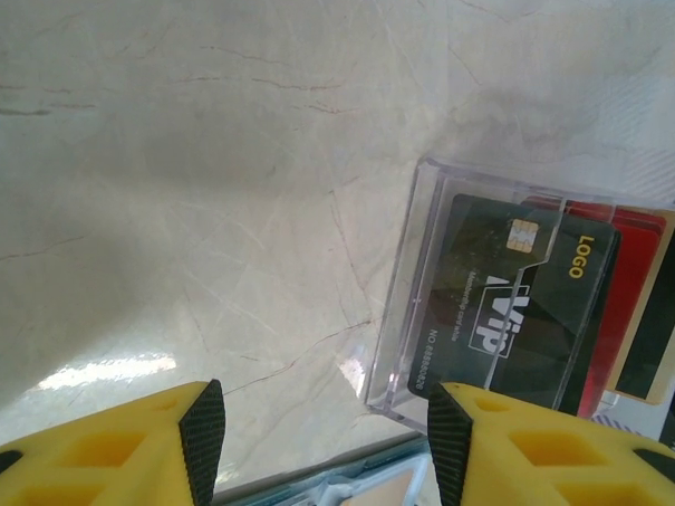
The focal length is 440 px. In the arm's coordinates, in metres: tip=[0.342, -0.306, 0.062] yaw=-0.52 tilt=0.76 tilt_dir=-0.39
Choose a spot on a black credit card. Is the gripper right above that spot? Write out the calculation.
Black credit card: at (493, 238)
Going straight down, the gripper lands at: (220, 327)
Error right in the picture ≈ 0.099 m
Error up in the picture ≈ 0.007 m
Picture right, in the arm's axes = (cos(yaw), sin(yaw)) = (cos(-0.52), sin(-0.52)) = (0.868, -0.497)
Picture up, in the arm's axes = (-sin(yaw), cos(yaw)) = (0.497, 0.868)
Move = error right * picture right + error up * picture up = 0.099 * (0.868, -0.497) + 0.007 * (0.497, 0.868) = (0.089, -0.043) m
New position = tip + move = (0.342, -0.306) + (0.089, -0.043) = (0.431, -0.349) m
Distance to move = sqrt(0.089^2 + (-0.043)^2) = 0.099 m
Lined up (within 0.02 m)? 0.099 >= 0.02, so no
